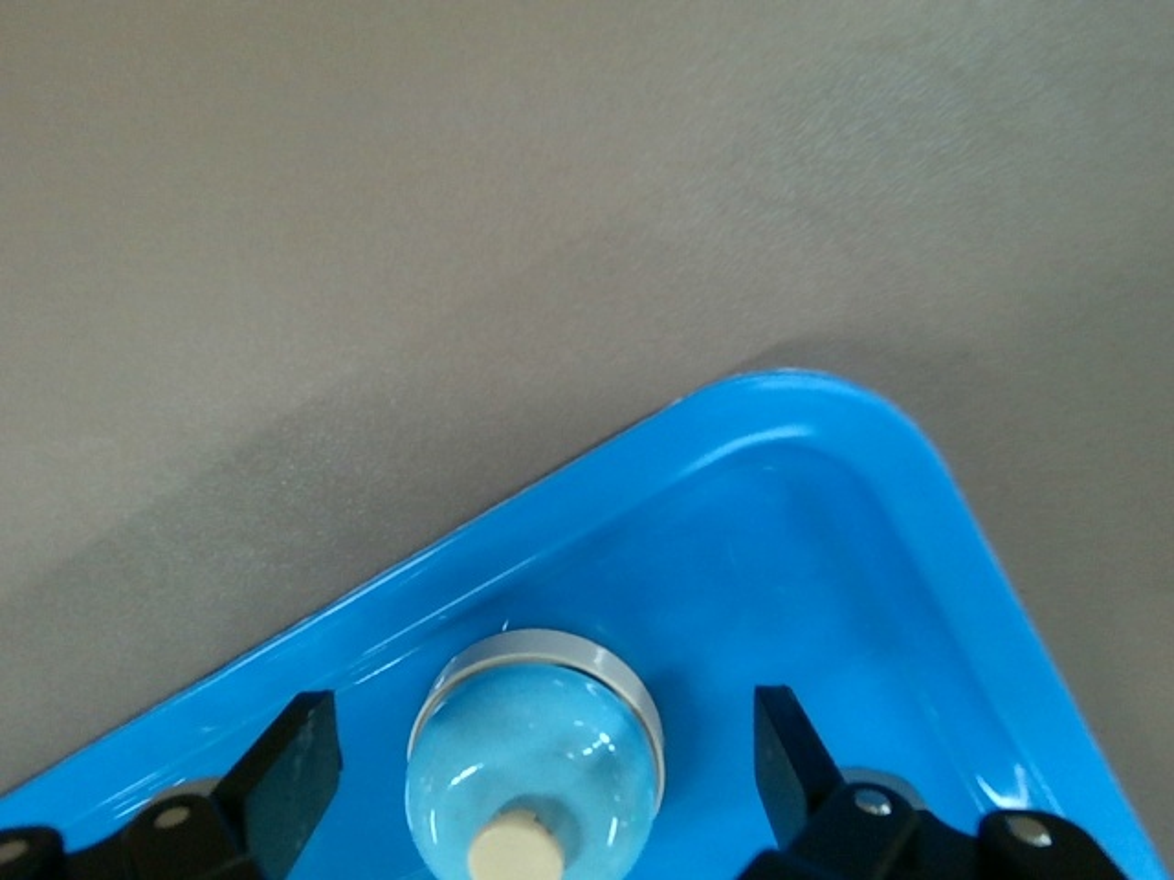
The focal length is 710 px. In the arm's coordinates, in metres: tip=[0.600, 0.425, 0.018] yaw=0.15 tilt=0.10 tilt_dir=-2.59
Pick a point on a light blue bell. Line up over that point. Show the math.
Light blue bell: at (532, 759)
Spot straight below the gripper: (544, 701)
Gap right in the image ≈ -0.001 m
Gap up in the image ≈ -0.006 m
Image right, in the arm's axes = (cos(yaw), sin(yaw)) = (cos(0.15), sin(0.15)) = (0.989, 0.149)
Image up, in the arm's axes = (-sin(yaw), cos(yaw)) = (-0.149, 0.989)
Move = gap right * image right + gap up * image up = -0.001 * (0.989, 0.149) + (-0.006) * (-0.149, 0.989) = (0.000, -0.006) m
Goal = tip + move = (0.600, 0.425) + (0.000, -0.006) = (0.600, 0.419) m
Length of the move = sqrt(0.000^2 + (-0.006)^2) = 0.006 m
Lined up already (within 0.02 m)? 0.006 < 0.02, so yes
